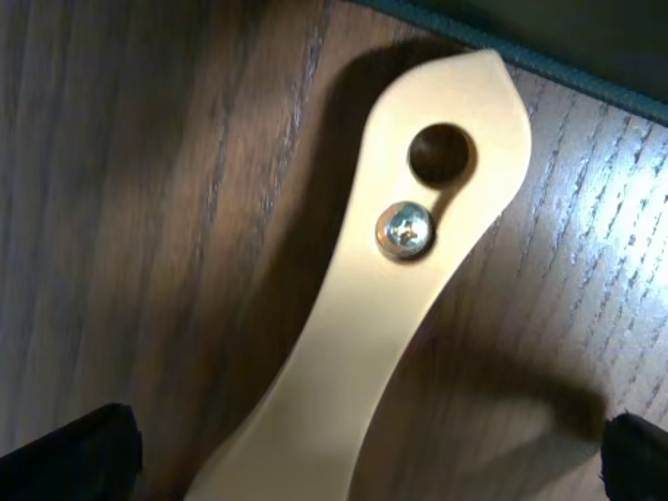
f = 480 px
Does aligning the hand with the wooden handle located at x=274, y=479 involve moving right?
No
